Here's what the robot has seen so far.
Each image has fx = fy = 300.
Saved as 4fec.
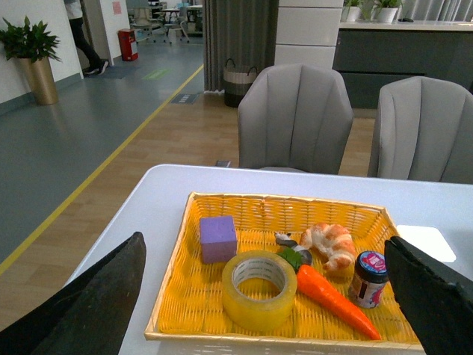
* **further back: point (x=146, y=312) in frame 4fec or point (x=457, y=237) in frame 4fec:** point (x=457, y=237) in frame 4fec
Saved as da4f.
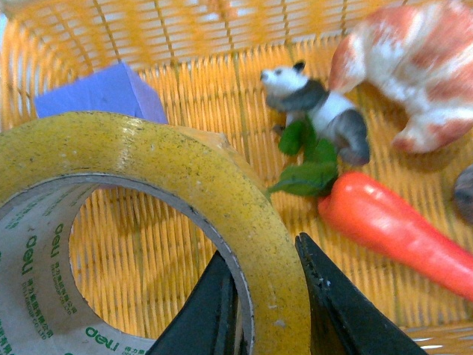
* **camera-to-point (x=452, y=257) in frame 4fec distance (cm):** 54.6
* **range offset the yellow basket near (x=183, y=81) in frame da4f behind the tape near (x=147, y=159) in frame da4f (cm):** 16.3
